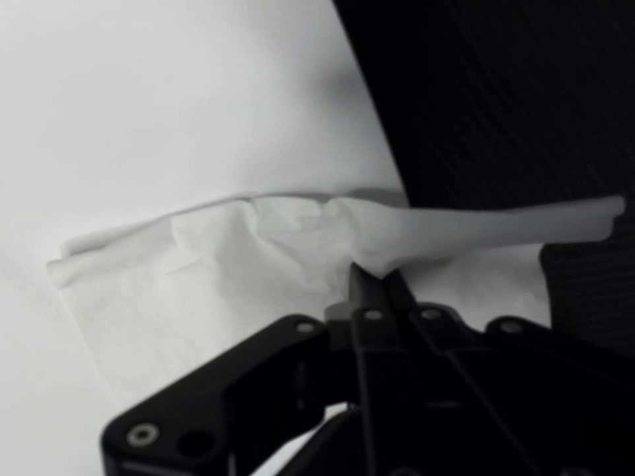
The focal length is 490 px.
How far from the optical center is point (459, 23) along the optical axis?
0.87 m

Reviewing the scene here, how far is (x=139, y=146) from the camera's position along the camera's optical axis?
0.16m

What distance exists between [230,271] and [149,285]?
3.2cm

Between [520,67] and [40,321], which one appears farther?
[520,67]

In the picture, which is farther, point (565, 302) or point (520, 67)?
point (565, 302)

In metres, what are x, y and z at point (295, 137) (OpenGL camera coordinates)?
(-0.007, 0.033, -0.156)

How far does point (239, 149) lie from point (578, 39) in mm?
930

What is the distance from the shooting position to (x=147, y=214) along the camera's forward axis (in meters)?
0.17

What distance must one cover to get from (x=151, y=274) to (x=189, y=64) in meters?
0.07

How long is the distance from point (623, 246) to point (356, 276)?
108.3 centimetres

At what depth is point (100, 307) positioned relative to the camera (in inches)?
7.03

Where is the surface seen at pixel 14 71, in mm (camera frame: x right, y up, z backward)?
(-94, 52, -145)

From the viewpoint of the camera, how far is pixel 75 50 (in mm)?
143

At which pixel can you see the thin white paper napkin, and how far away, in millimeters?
[280,264], 172 millimeters

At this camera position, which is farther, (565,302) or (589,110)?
(565,302)

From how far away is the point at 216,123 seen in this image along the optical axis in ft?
0.51

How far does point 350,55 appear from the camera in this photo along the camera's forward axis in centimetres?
14.7

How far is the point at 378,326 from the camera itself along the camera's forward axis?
0.405ft
